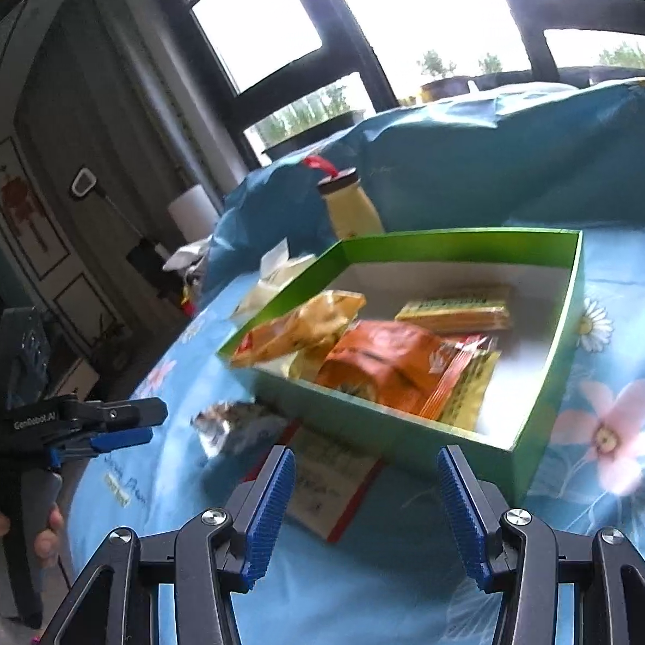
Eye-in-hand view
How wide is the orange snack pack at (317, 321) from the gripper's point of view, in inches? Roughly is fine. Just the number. 1
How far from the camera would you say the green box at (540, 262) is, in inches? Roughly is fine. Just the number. 10
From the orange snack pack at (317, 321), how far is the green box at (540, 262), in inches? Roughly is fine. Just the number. 7
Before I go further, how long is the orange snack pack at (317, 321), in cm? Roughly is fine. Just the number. 12
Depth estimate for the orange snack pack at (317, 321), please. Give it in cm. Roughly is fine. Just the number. 23
